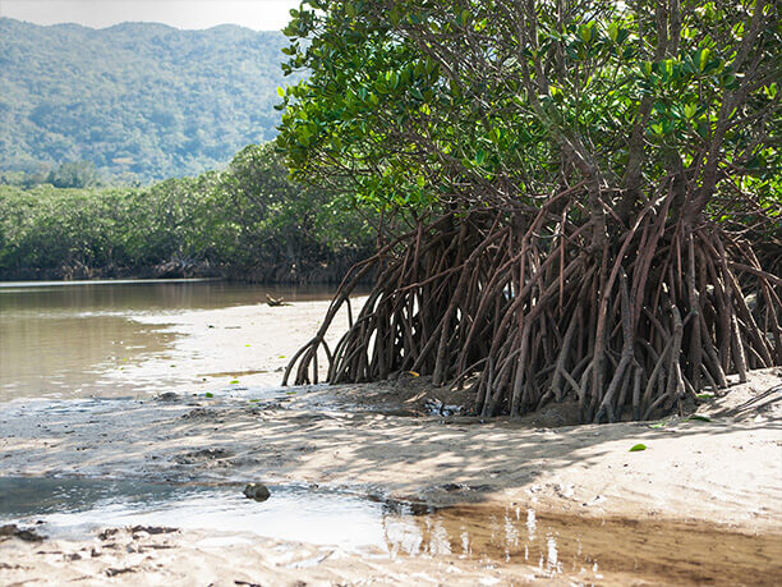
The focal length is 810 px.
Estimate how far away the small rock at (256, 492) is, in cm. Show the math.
Edge pixels: (242, 492), (270, 492)
Actual size ≈ 15.6 cm
Apparent size = 270 − 242 = 28 px
Distance from the camera = focal length × actual size / apparent size = 810 × 15.6 / 28 = 451.3 cm
